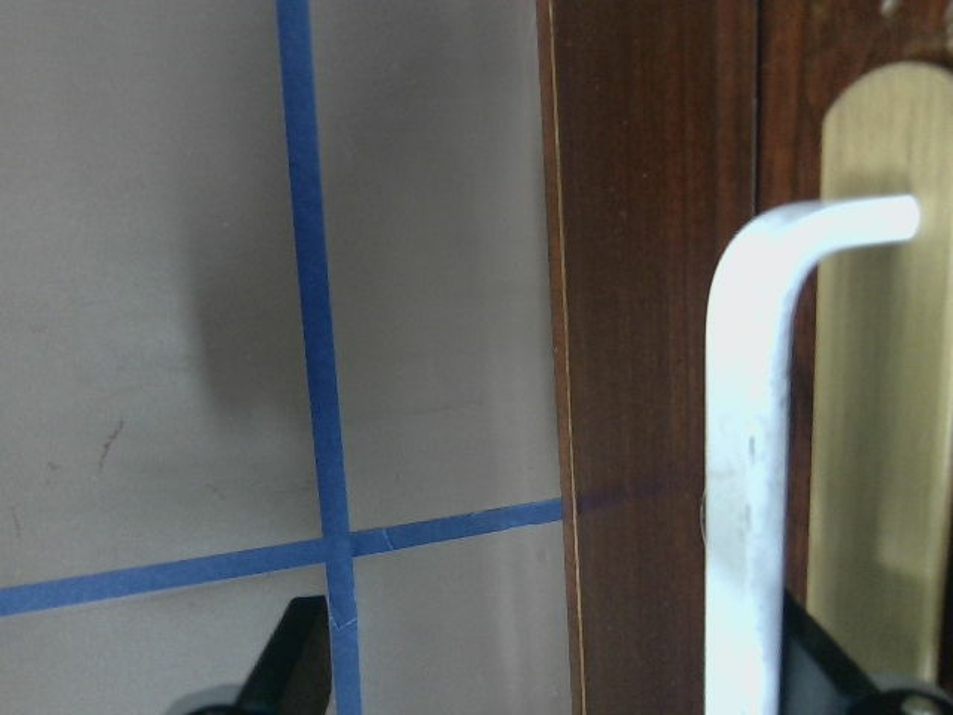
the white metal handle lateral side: right
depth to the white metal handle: 10.6 cm
